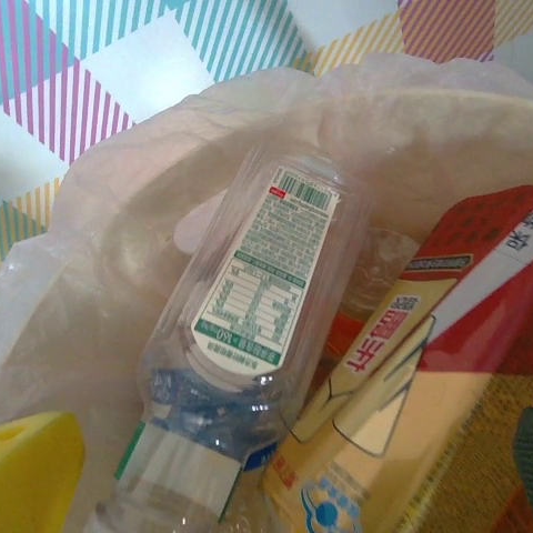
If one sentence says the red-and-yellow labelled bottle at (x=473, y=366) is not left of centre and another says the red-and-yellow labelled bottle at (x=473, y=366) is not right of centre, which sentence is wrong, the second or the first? The second.
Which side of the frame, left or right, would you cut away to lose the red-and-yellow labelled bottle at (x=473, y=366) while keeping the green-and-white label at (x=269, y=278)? Right.
